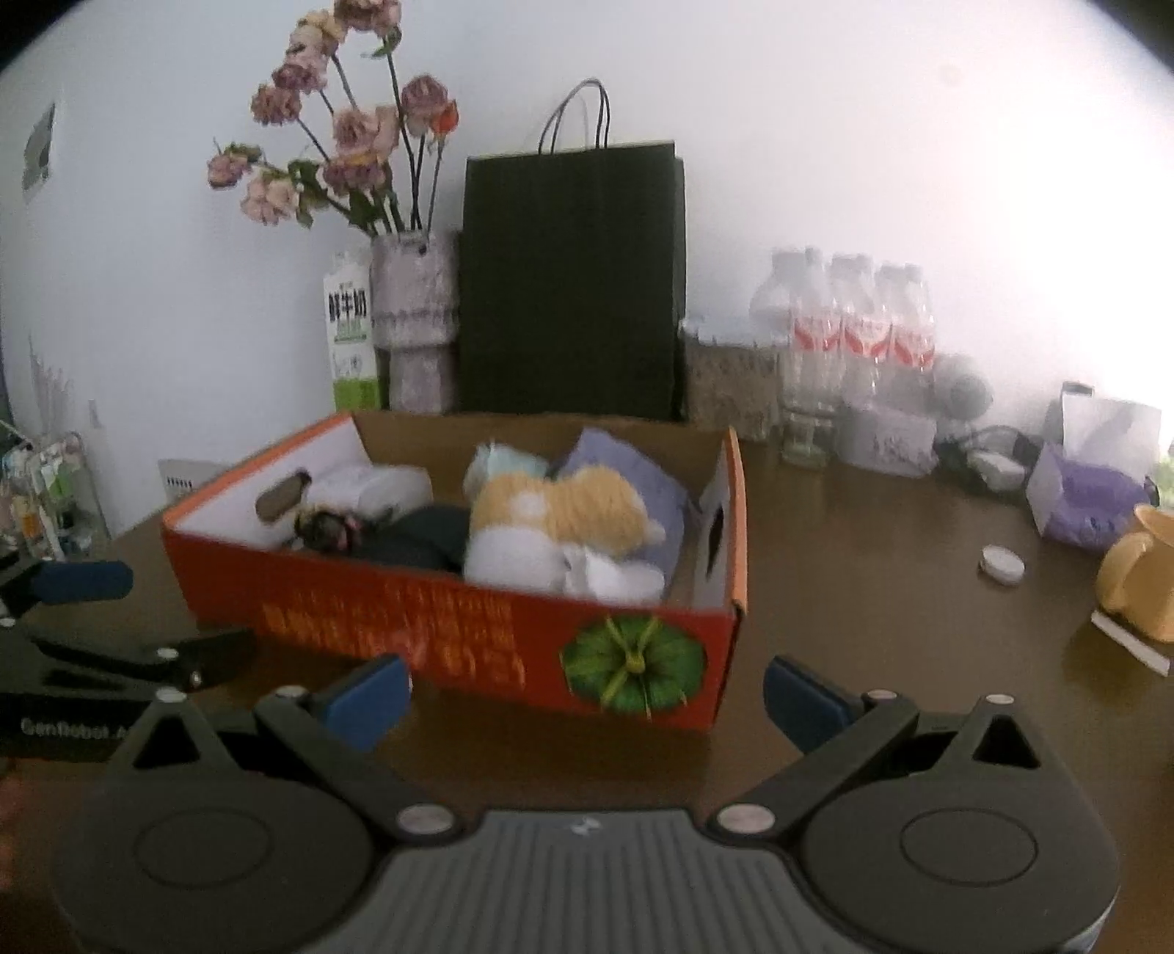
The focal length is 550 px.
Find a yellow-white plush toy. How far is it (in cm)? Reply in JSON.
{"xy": [593, 508], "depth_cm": 30.3}
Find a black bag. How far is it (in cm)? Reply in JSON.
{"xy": [572, 243], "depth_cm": 53.3}
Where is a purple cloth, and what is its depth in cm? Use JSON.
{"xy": [662, 494], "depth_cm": 38.2}
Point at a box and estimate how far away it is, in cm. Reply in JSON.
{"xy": [499, 643], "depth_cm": 22.6}
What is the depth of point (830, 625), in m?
0.301
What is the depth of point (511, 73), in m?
0.532
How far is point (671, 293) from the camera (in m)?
0.521
